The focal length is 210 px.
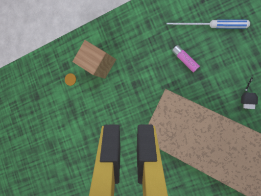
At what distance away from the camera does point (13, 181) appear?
16.64 inches

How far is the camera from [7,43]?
4.865 ft

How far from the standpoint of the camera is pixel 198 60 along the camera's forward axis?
13.48 inches

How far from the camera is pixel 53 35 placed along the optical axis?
139.7 centimetres

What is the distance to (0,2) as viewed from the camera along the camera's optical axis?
150.4 centimetres

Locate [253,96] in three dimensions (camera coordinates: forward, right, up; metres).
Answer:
(0.312, 0.184, 0.003)

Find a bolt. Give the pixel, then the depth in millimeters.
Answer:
[248, 84], 320 millimeters

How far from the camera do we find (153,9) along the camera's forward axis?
0.36m

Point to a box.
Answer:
[217, 145]

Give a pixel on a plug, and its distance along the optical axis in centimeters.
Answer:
[249,100], 31.4 centimeters

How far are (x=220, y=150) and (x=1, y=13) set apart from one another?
5.628 ft

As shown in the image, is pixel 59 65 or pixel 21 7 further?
pixel 21 7

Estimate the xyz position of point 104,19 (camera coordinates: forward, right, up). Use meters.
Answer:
(0.383, -0.047, 0.142)

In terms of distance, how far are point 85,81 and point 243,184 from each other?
30.1 centimetres

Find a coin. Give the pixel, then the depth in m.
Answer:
(70, 79), 0.395 m

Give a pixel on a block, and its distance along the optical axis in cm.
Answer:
(94, 60), 32.9 cm

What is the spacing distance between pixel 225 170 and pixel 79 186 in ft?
0.82

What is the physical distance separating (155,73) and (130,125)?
3.89 inches

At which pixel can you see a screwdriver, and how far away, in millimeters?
(222, 24), 323 millimeters

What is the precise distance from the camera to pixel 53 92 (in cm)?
40.6

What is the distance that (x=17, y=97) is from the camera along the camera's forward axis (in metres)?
0.42
